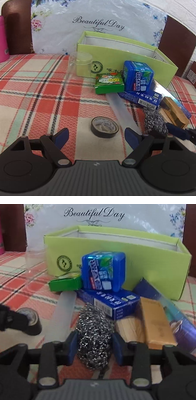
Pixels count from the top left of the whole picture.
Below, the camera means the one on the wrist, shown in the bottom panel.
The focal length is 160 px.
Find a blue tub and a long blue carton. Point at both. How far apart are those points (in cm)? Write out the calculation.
Blue tub: at (103, 271), depth ~ 22.4 cm
Long blue carton: at (111, 301), depth ~ 20.8 cm
Gap across the image ~ 4.3 cm
Depth gap = 22.4 - 20.8 = 1.6 cm
Straight-line distance = sqrt(gap across the image**2 + depth gap**2) = sqrt(4.3**2 + 1.6**2) = 4.6 cm
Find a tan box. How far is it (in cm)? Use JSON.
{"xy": [157, 323], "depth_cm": 15.4}
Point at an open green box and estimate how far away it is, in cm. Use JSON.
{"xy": [158, 265], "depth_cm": 24.3}
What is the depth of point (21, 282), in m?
0.32
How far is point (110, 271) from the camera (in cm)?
22.0
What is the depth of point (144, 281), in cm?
24.6
